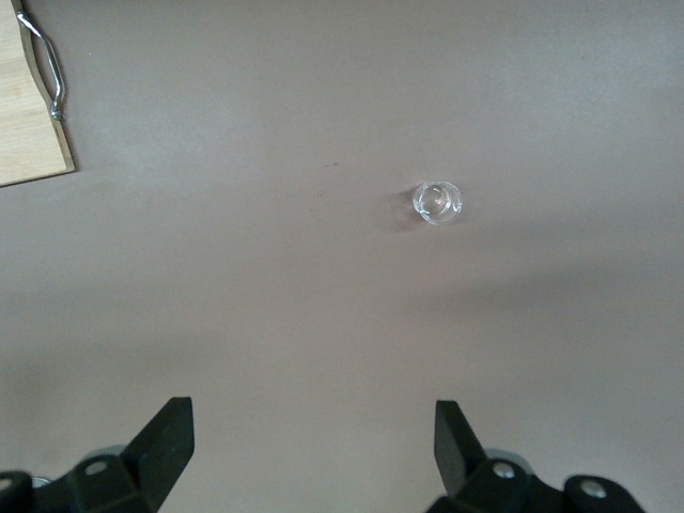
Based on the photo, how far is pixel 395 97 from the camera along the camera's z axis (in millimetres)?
490

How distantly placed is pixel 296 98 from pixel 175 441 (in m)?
0.43

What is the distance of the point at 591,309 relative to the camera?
54.5cm

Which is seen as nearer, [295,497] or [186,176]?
[186,176]

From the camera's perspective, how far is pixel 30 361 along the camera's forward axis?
56.7 cm

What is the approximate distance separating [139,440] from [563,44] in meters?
0.56

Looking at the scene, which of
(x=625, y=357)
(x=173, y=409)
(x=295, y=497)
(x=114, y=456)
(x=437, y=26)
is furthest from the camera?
(x=295, y=497)

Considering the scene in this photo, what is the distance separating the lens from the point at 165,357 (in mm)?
564

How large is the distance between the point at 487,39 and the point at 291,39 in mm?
228

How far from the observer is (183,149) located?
1.653 feet

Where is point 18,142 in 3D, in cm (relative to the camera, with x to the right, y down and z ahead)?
(-38.7, -13.7, 48.7)

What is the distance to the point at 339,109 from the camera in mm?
493

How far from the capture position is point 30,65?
47.1cm

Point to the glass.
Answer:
[438, 202]

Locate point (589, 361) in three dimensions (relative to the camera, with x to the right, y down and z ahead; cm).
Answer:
(33.5, 14.2, 56.1)

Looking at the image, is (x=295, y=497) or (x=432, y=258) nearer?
(x=432, y=258)

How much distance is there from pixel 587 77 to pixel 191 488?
0.77 metres

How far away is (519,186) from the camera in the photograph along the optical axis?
20.11 inches
